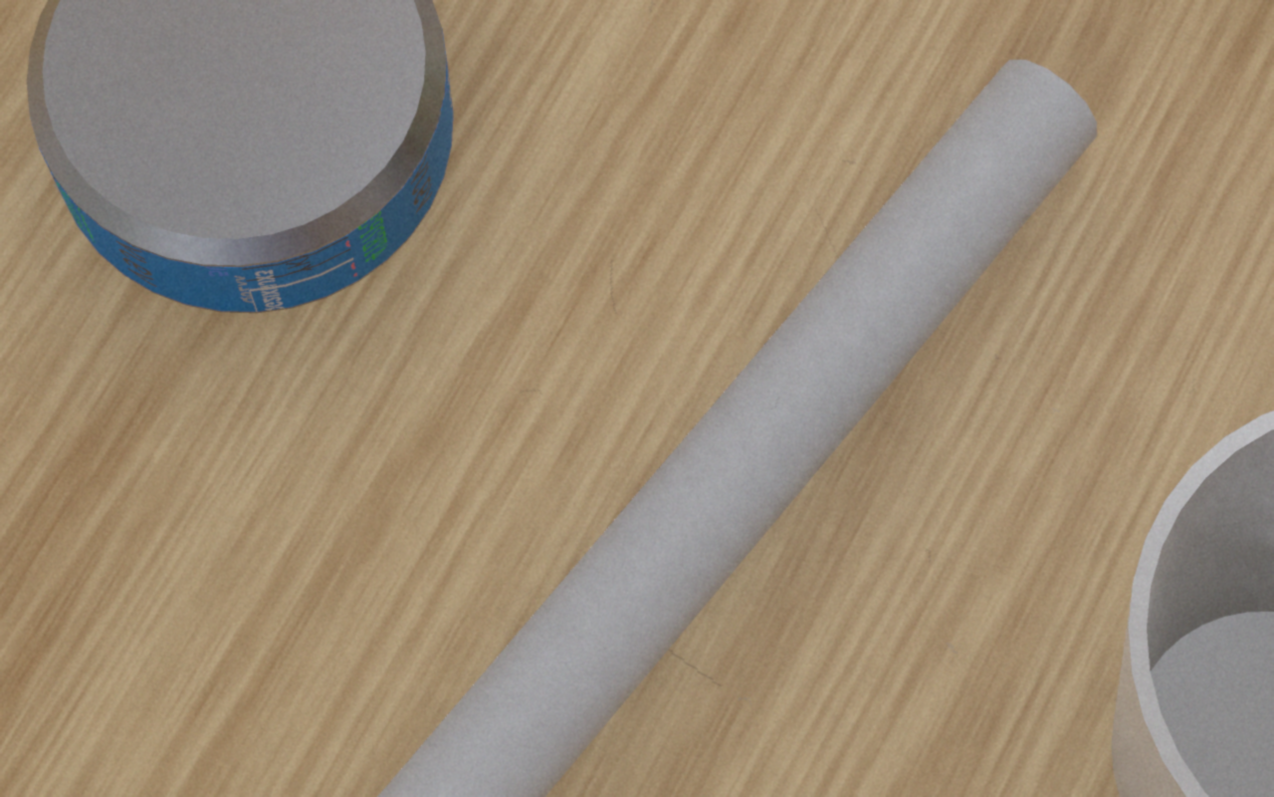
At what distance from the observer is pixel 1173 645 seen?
54.5 cm

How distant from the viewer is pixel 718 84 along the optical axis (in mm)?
588

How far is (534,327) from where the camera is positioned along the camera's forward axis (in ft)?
1.870

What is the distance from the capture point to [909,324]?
548 mm

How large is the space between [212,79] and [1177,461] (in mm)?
212

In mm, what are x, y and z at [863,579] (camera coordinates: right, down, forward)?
(46, 37, 553)

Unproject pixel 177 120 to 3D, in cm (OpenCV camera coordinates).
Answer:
(-9.2, -5.6, 54.6)

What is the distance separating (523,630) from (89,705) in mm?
89

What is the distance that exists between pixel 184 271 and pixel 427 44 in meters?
0.067

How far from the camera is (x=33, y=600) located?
55.0 cm

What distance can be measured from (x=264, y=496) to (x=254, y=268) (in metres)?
0.048

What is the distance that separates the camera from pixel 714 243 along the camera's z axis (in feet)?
1.891

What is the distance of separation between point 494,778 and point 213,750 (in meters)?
0.063

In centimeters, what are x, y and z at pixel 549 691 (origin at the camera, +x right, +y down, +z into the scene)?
(-1.7, 5.6, 51.9)

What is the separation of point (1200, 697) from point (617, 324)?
0.462 ft

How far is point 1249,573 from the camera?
1.735ft

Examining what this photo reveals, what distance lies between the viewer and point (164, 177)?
21.33 inches

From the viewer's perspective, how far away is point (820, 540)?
1.823 feet
